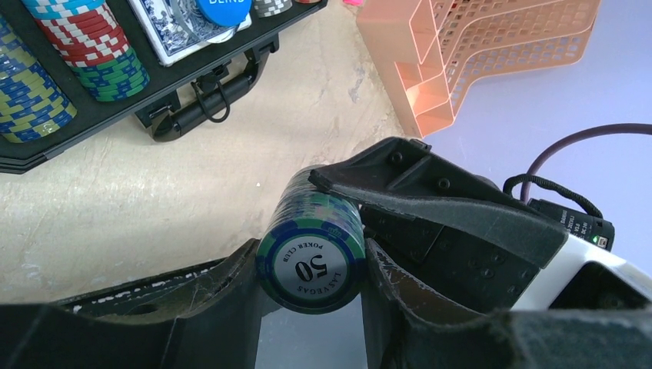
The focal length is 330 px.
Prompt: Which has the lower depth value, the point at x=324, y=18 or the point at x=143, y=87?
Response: the point at x=143, y=87

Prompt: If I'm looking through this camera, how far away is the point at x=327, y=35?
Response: ~18 inches

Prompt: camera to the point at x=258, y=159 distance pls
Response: ~17 inches

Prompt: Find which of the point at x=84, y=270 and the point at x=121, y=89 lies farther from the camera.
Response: the point at x=84, y=270

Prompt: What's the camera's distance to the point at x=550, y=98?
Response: ~27 inches

